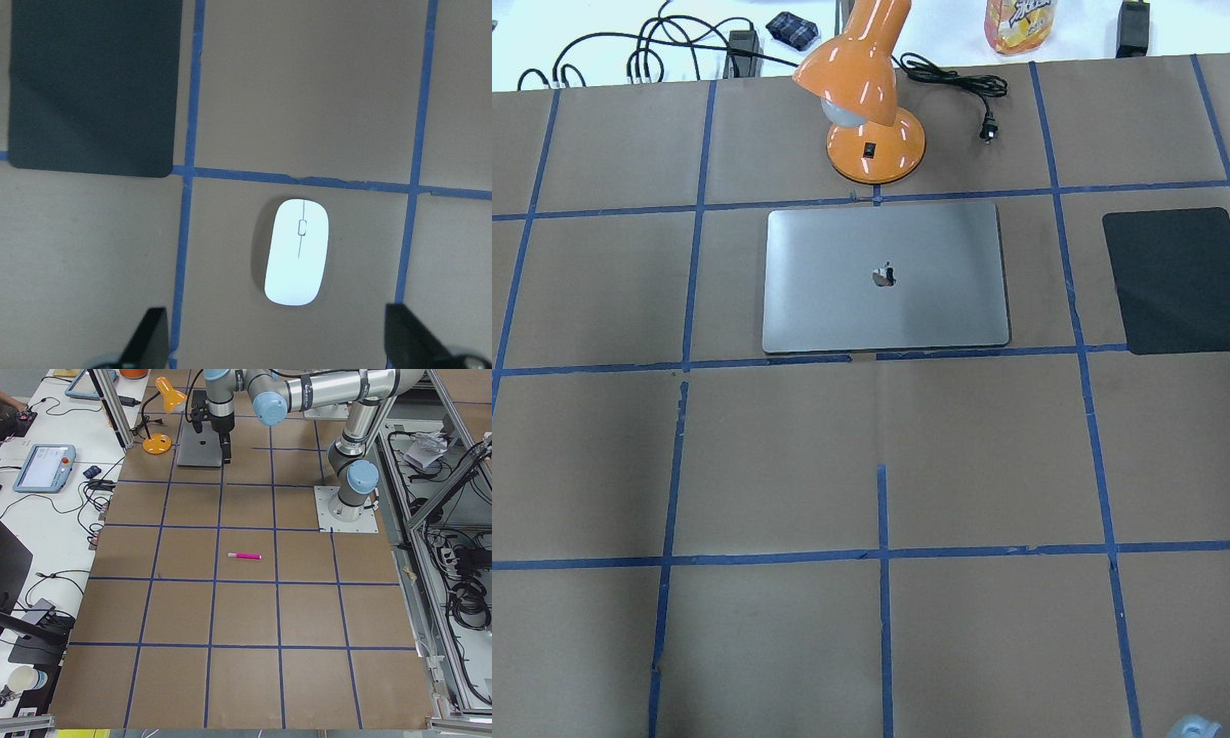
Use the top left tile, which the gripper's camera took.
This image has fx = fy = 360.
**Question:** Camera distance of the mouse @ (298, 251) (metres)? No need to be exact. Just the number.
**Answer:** 0.36

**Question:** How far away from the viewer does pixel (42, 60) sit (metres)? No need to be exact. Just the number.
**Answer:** 0.35

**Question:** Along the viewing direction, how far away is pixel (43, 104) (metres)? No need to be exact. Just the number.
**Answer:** 0.35

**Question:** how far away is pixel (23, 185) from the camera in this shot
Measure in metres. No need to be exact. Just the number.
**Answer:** 0.36

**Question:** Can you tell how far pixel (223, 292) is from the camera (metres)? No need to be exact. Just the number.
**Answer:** 0.38

